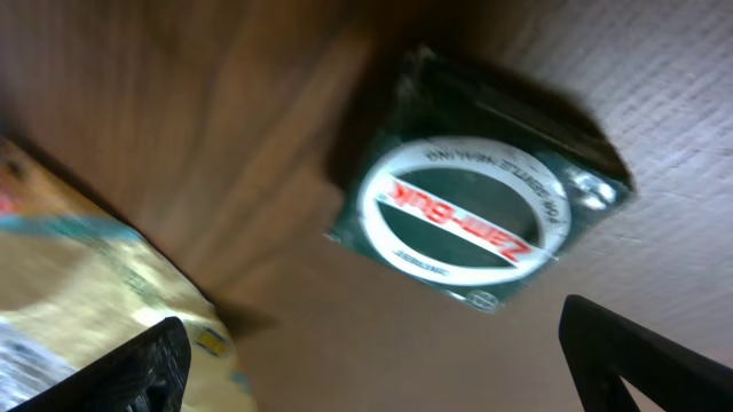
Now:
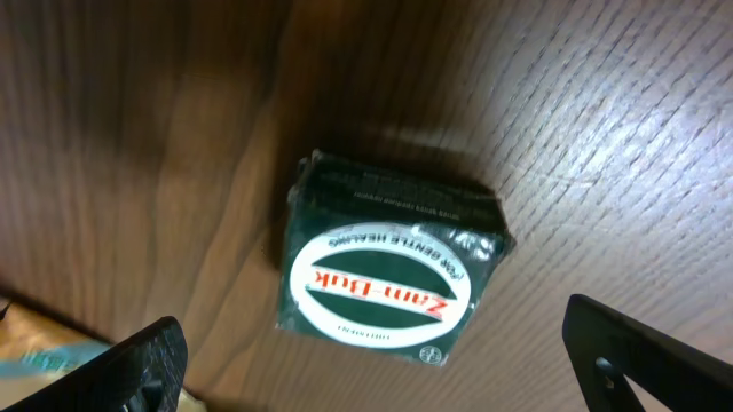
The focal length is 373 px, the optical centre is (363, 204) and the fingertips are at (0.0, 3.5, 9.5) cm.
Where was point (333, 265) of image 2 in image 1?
[420, 181]
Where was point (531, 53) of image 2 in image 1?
out of view
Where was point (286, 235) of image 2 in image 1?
[380, 134]
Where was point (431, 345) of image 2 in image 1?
[489, 289]
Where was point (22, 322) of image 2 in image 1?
[45, 183]
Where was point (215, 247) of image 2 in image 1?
[271, 143]
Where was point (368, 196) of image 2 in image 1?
[490, 109]
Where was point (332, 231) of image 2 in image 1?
[438, 141]
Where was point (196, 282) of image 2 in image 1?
[239, 177]
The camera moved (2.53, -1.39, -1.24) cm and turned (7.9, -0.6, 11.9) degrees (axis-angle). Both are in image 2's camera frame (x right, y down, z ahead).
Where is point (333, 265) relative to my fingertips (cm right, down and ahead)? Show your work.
Same point in image 1: (420, 181)
Lens distortion: small
With the camera's turn undone = (420, 181) rotated by (-7.9, 0.6, -11.9) degrees = (423, 220)
Disparity in x = 423 - 333 = 90 px
Pixels from centre = 423 - 363 = 60 px
Depth = (focal length * move right - pixels from centre * move ahead) / disparity = (373 * 2.53 - 60 * (-1.24)) / 90 = (943.69 - (-74.4)) / 90 = 1018.09 / 90 = 11.3 cm
Right of the camera = (x - centre x) * depth / focal length = (333 - 363) * 11.3 / 373 = -0.9 cm
Down from the camera = (y - centre y) * depth / focal length = (265 - 204) * 11.3 / 373 = 1.8 cm
Offset = (right, down, depth) - fingertips = (-0.9, 1.8, 11.3) - (0.0, 3.5, 9.5) = (-0.9, -1.7, 1.8) cm
Is that point where the fingertips would close? no
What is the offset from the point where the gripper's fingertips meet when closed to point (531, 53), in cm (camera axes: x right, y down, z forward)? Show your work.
Same point in image 1: out of view, so can't triangulate
Estimated depth ~ 9.6 cm
Right of the camera = (x - centre x) * depth / focal length = (531 - 363) * 9.6 / 373 = 4.3 cm
Down from the camera = (y - centre y) * depth / focal length = (53 - 204) * 9.6 / 373 = -3.9 cm
Offset = (right, down, depth) - fingertips = (4.3, -3.9, 9.6) - (0.0, 3.5, 9.5) = (4.3, -7.4, 0.1) cm
Is that point where the fingertips would close? no
